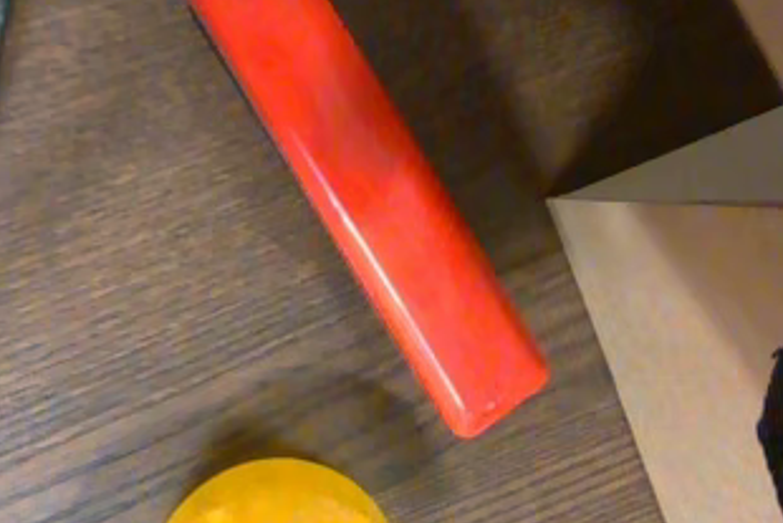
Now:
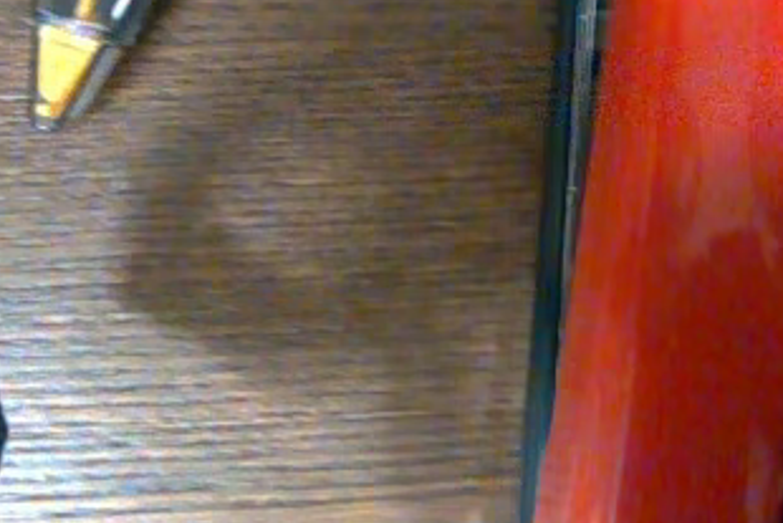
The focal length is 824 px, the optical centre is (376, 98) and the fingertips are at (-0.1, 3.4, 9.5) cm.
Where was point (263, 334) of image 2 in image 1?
[127, 287]
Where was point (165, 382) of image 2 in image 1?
[69, 342]
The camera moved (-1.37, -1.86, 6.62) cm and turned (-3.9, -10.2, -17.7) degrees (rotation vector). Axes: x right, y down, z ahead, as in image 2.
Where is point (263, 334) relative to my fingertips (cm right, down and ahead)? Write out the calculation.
Match in image 1: (127, 287)
Lens distortion: small
Without the rotation = (127, 287) rotated by (3.9, 10.2, 17.7) degrees = (246, 165)
Shift in y = 165 - 334 = -169 px
Pixels from centre = 165 - 98 = 67 px
Depth = (focal length * move down - pixels from centre * move ahead) / shift = (824 * (-1.86) - 67 * 6.62) / (-169) = (-1532.64 - 443.54) / (-169) = -1976.18 / (-169) = 11.7 cm
Right of the camera = (x - centre x) * depth / focal length = (263 - 376) * 11.7 / 824 = -1.6 cm
Down from the camera = (y - centre y) * depth / focal length = (334 - 98) * 11.7 / 824 = 3.4 cm
Offset = (right, down, depth) - fingertips = (-1.6, 3.4, 11.7) - (-0.1, 3.4, 9.5) = (-1.5, 0.0, 2.2) cm
Would the fingertips close on that exact spot? no
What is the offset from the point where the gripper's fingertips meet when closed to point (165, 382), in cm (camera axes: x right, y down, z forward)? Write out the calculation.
Match in image 1: (69, 342)
Lens distortion: small
Without the rotation = (69, 342) rotated by (3.9, 10.2, 17.7) degrees = (182, 196)
Shift in y = 196 - 382 = -186 px
Pixels from centre = 196 - 98 = 98 px
Depth = (focal length * move down - pixels from centre * move ahead) / shift = (824 * (-1.86) - 98 * 6.62) / (-186) = (-1532.64 - 648.76) / (-186) = -2181.4 / (-186) = 11.7 cm
Right of the camera = (x - centre x) * depth / focal length = (165 - 376) * 11.7 / 824 = -3.0 cm
Down from the camera = (y - centre y) * depth / focal length = (382 - 98) * 11.7 / 824 = 4.0 cm
Offset = (right, down, depth) - fingertips = (-3.0, 4.0, 11.7) - (-0.1, 3.4, 9.5) = (-2.9, 0.6, 2.2) cm
Would the fingertips close on that exact spot? no
